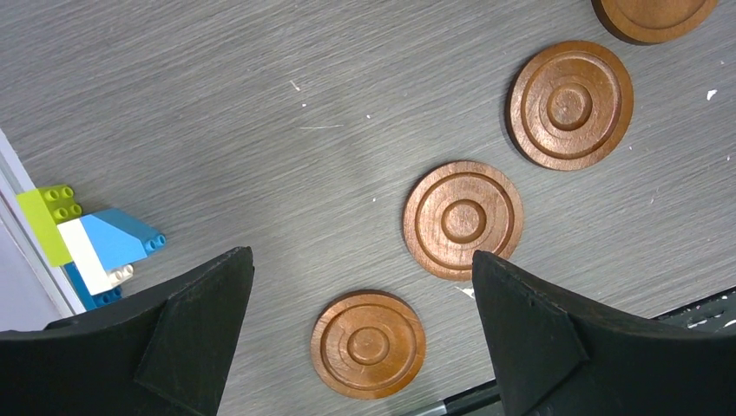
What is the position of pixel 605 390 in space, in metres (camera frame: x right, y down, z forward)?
(0.043, 0.032, 0.066)

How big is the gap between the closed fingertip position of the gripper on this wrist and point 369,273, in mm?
206

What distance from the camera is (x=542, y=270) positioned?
358 mm

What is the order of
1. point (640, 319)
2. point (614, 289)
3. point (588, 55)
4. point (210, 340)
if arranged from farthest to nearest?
point (614, 289), point (588, 55), point (210, 340), point (640, 319)

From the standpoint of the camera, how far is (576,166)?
1.085 ft

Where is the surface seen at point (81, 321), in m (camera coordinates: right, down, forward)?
(-0.058, 0.023, 0.075)

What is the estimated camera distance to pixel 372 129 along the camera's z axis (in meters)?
0.33

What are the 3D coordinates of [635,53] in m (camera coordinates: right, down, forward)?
(0.235, -0.138, 0.325)

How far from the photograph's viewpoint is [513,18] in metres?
0.32

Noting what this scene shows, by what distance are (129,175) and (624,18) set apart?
0.44 m

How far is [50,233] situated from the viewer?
0.30 meters

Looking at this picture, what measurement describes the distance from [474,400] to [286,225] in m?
0.26

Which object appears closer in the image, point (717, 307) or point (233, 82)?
point (233, 82)

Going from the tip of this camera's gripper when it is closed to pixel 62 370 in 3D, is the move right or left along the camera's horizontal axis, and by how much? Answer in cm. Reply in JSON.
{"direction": "left", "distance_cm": 4.4}

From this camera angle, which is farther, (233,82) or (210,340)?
(233,82)

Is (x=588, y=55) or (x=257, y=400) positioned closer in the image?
(x=588, y=55)

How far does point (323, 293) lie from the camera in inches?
13.87

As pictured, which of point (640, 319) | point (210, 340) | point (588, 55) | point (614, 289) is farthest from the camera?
point (614, 289)

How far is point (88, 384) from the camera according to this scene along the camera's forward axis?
0.203ft

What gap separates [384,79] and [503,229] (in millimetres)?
170

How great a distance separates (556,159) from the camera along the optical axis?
32.9cm

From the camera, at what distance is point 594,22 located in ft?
1.04

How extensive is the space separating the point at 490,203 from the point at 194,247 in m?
0.27

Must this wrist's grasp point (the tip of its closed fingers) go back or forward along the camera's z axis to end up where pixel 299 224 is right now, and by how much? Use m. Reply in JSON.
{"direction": "forward", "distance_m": 0.190}

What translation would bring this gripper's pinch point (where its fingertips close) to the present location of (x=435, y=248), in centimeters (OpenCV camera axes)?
(6.4, 1.7, 19.1)

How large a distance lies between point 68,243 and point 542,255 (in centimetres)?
41.3

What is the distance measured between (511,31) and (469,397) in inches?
13.73
